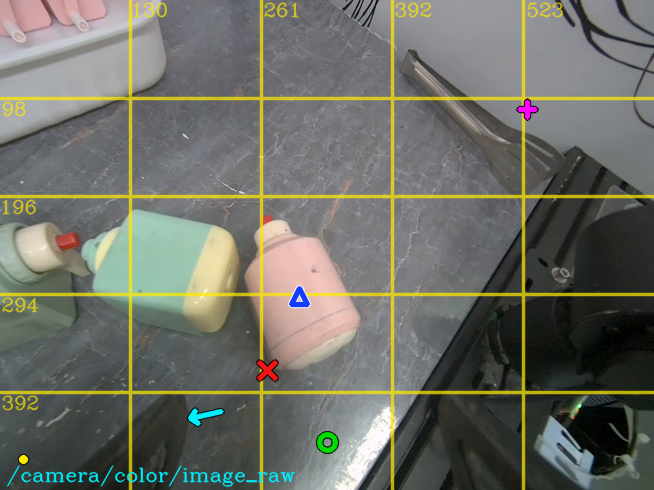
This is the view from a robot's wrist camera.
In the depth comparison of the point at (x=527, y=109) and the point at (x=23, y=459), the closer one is the point at (x=23, y=459).
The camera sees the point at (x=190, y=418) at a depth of 185 millimetres.
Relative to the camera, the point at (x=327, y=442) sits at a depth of 197 millimetres.
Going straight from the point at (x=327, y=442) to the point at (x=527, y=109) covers 484 millimetres.
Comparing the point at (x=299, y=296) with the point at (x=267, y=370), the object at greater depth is the point at (x=267, y=370).
